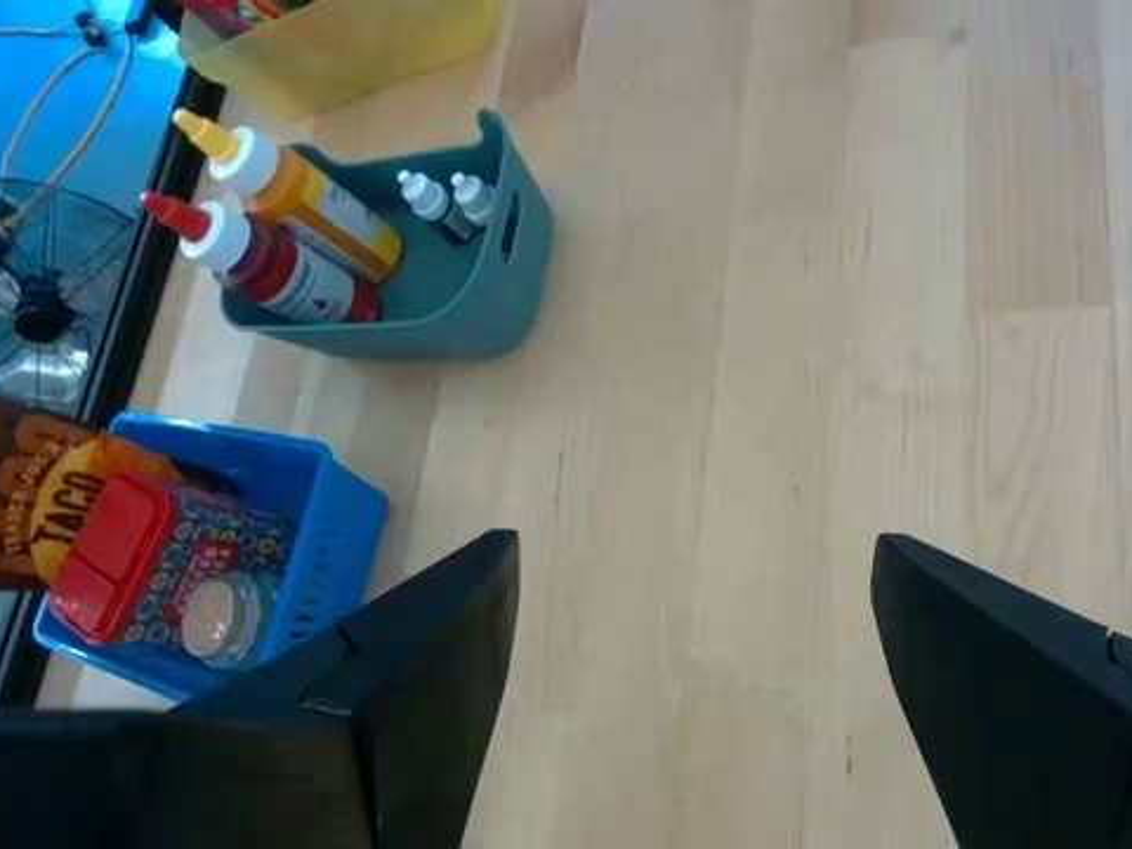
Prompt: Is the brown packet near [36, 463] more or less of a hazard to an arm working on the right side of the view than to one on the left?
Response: less

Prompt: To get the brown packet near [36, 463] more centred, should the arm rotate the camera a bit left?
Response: yes

